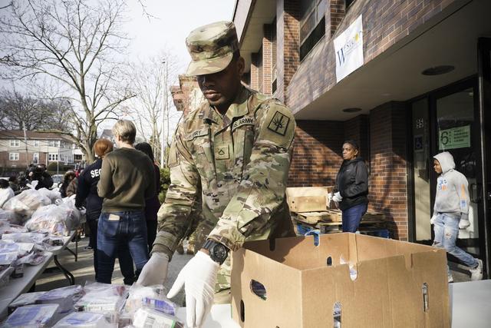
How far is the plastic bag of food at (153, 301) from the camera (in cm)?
129.2
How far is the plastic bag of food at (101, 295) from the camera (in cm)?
135.3
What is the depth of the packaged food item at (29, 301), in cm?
146.1
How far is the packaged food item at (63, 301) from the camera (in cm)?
142.6
